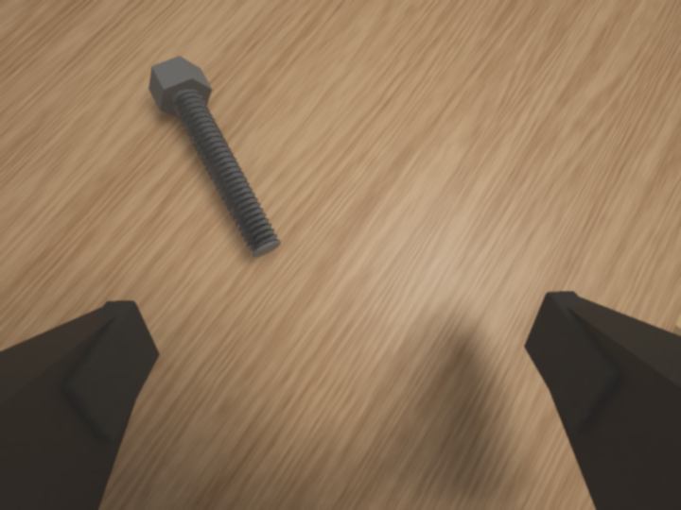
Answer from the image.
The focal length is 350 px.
Is it the bolt at column 187, row 99 or the point at column 645, row 38 that's farther from the camera?
A) the bolt at column 187, row 99 B) the point at column 645, row 38
Answer: B)
Depth reading at the point at column 106, row 8?
A) 7.4 in B) 4.9 in C) 3.2 in D) 11.1 in
Answer: B)
Q: distance between the point at column 106, row 8 and the bolt at column 187, row 99?
A) 2.2 in B) 1.5 in
Answer: A)
checking depth order, the point at column 567, row 95 or the point at column 6, row 224 nearer the camera?
A) the point at column 567, row 95 B) the point at column 6, row 224
Answer: B)
What's the depth of the point at column 335, row 334 in this frame?
A) 4.4 in B) 2.1 in C) 1.0 in
Answer: A)
What distance is the point at column 375, row 289 from the camera at?
A) 8.9 in B) 4.5 in
Answer: B)
need distance the point at column 21, row 262 to the point at column 6, row 224
Answer: 0.5 in.
Is the point at column 21, row 262 less than 8 in away from where the picture was taken?
A) Yes B) No
Answer: A)
